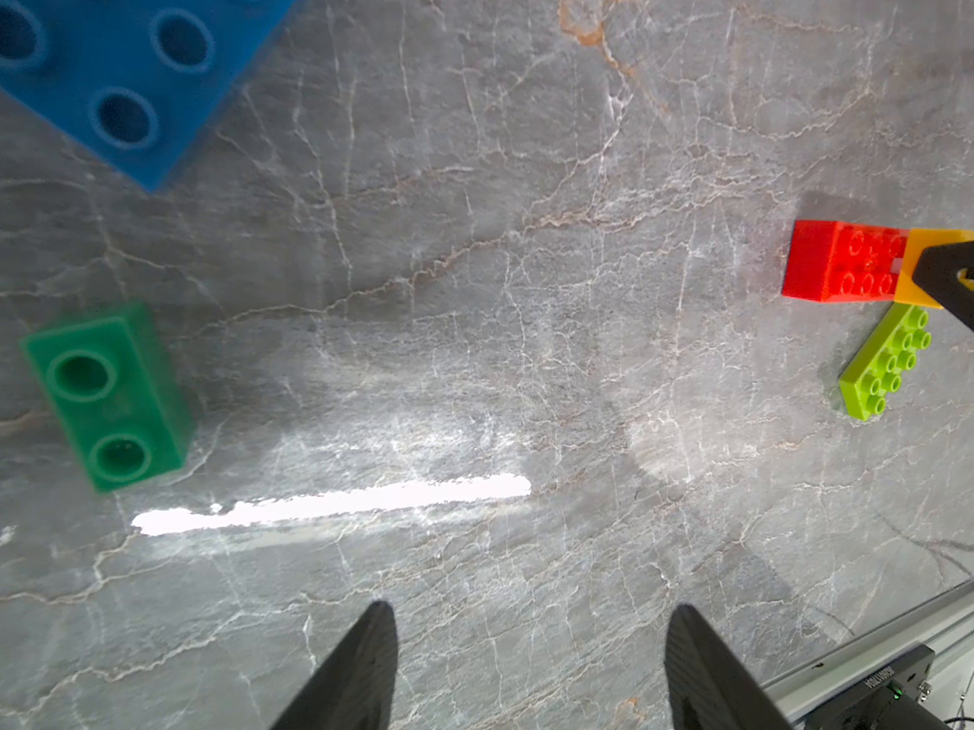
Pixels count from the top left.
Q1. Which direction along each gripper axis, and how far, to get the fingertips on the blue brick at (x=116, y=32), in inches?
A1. left: 2.7, then up: 3.9, then forward: 1.3

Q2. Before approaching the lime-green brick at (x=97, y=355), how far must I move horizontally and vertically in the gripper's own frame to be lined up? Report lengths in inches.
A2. left: 3.0, then up: 2.0

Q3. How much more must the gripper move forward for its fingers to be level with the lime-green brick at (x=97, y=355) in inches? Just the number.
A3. 0.6

